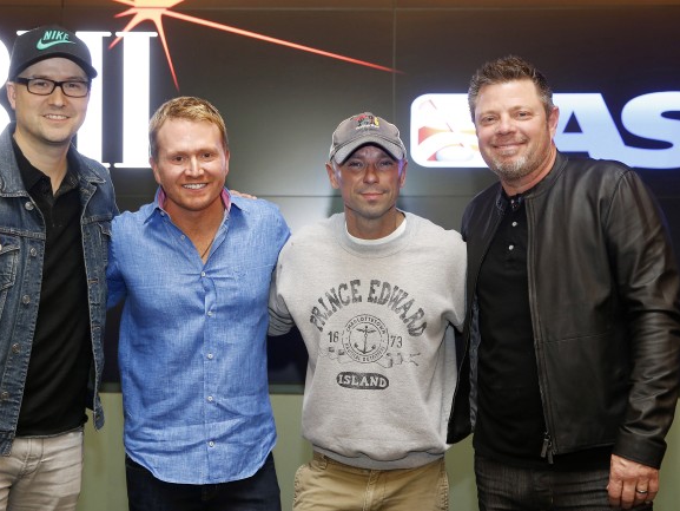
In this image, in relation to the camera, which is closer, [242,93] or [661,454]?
[661,454]

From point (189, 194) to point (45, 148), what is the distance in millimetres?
448

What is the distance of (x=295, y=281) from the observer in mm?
2510

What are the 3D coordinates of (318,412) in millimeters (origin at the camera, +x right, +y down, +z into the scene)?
(-66, 487, 2430)

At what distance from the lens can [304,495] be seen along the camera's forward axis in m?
2.53

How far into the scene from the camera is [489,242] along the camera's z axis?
246cm

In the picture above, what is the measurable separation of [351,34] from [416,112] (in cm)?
52

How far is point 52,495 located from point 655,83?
3460mm

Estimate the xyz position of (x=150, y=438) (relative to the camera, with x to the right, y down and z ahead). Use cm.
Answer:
(-57, 55, 232)

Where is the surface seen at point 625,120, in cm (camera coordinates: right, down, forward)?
(146, -69, 410)

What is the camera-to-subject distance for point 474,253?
2.51 m

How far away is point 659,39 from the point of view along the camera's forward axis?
411cm

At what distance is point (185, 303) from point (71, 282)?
13.7 inches

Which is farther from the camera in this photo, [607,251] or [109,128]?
[109,128]

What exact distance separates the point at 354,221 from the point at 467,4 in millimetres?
2081

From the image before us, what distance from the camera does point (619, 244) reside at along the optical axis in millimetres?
2271

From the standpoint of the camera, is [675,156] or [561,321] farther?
[675,156]

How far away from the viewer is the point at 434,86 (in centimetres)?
408

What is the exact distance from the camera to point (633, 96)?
13.5ft

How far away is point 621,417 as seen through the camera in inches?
90.8

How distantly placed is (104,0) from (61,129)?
6.63 ft
